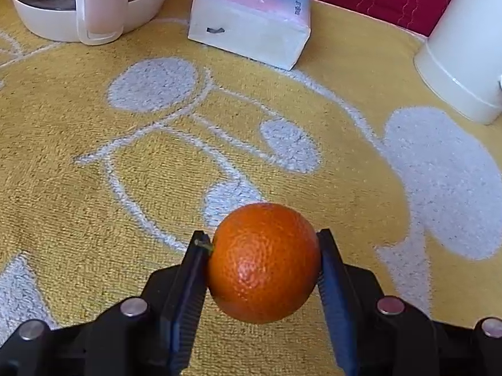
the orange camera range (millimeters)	95
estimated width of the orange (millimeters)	33
